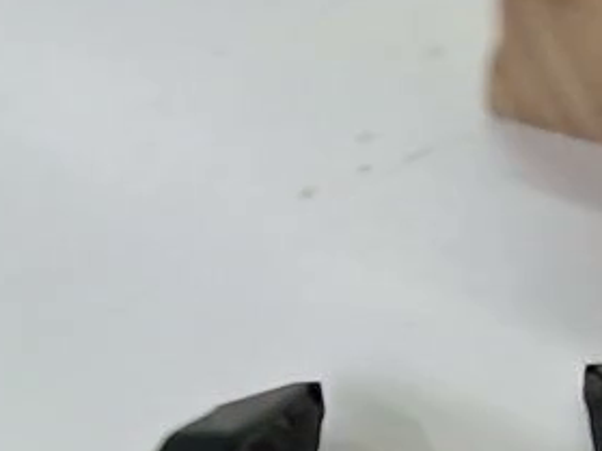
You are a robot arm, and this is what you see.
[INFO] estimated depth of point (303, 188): 13.2 centimeters
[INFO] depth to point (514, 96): 12.3 centimeters
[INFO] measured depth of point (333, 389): 10.6 centimeters
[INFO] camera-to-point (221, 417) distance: 7.8 centimeters
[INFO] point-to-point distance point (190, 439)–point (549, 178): 7.9 centimeters
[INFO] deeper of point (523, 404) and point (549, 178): Point (549, 178)
